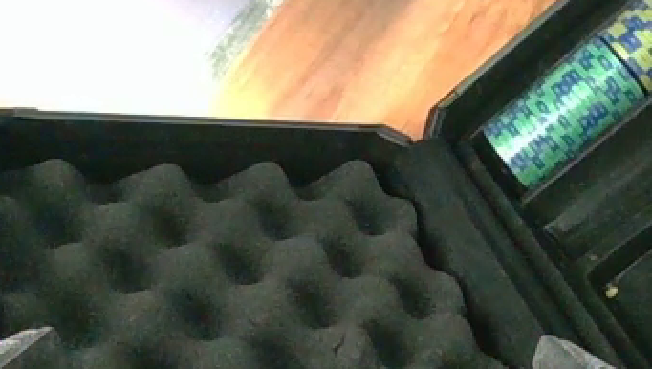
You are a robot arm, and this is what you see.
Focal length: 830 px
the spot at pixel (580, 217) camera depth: 39 centimeters
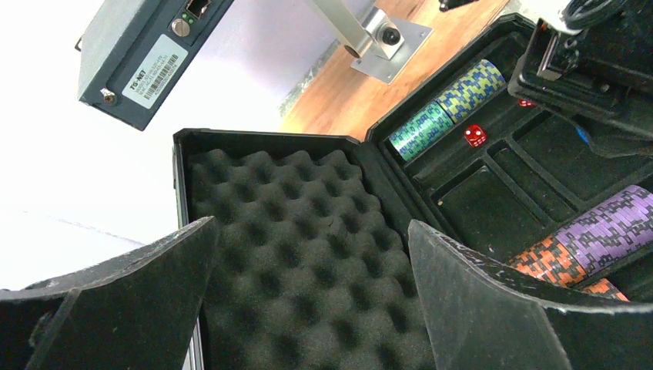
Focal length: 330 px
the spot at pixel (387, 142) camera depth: 41 centimeters
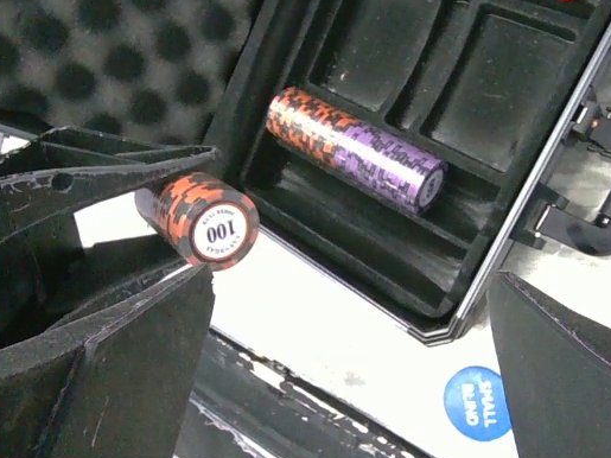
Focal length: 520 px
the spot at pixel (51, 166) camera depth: 25 centimeters
